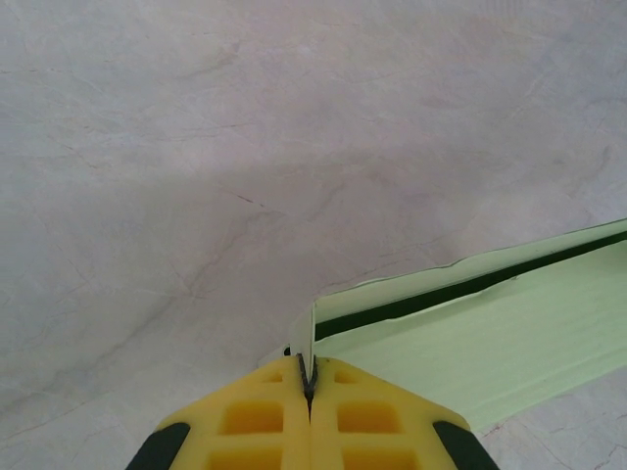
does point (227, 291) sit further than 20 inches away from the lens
Nope.
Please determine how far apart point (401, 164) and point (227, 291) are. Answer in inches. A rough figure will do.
6 inches.
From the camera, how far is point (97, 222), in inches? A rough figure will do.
8 inches.
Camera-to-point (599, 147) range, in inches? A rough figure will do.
14 inches.
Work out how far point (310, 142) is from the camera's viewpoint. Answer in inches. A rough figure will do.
11 inches.
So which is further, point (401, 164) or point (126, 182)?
Point (401, 164).
